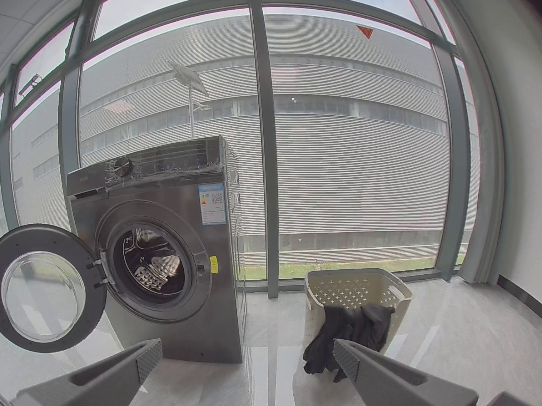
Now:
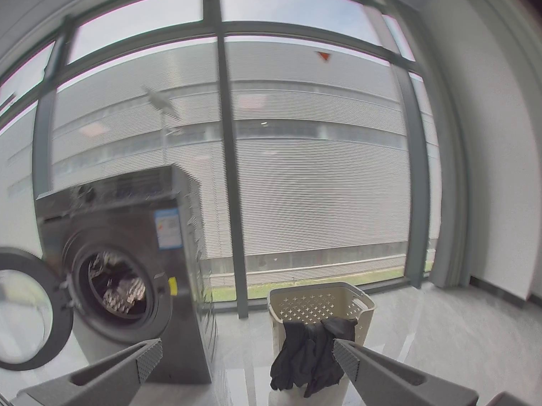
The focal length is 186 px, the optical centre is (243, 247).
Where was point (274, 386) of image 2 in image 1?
[308, 370]
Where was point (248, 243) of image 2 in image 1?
[280, 222]
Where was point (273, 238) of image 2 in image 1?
[305, 219]
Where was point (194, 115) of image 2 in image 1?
[220, 90]
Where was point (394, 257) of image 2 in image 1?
[423, 246]
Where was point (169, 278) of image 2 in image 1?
[210, 256]
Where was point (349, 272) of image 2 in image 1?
[373, 258]
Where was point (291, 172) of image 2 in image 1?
[326, 151]
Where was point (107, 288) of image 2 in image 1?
[139, 265]
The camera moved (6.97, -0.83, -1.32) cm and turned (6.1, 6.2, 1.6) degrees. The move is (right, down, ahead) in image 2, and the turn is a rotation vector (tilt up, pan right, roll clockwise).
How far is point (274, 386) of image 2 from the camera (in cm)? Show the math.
In image 1: (308, 370)
Lens distortion: too large to triangulate
Depth by eye ≈ 51.5 cm
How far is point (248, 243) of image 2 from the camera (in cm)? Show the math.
In image 1: (280, 222)
Lens distortion: small
Without the rotation = (280, 222) rotated by (-6.1, -6.2, -1.6) degrees = (259, 241)
Parallax in x = 259 - 248 = 11 px
Pixels from centre = 259 - 243 = 16 px
Depth = (focal length * move right - pixels from centre * move ahead) / parallax = (186 * 6.97 - 16 * (-1.32)) / 11 = (1296.42 - (-21.12)) / 11 = 1317.54 / 11 = 119.8 cm
